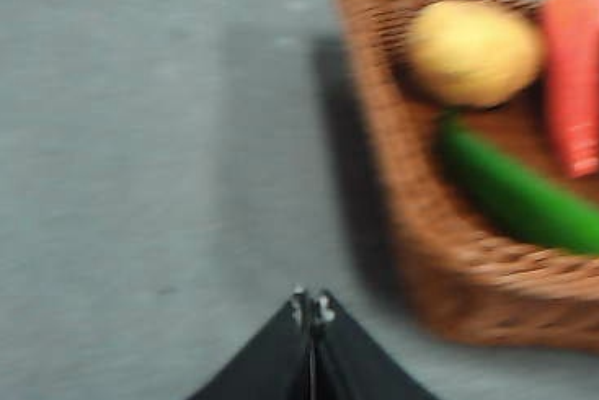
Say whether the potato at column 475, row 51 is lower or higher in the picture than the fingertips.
higher

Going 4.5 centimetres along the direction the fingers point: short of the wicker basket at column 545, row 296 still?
yes

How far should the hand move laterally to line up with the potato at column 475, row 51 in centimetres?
right 9.2

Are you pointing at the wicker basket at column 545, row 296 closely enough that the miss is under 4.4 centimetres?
no

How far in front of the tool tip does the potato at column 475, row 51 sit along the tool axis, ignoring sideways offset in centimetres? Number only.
29.9

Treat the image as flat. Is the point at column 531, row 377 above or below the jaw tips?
below

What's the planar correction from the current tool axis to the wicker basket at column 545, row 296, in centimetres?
right 8.0, down 5.9

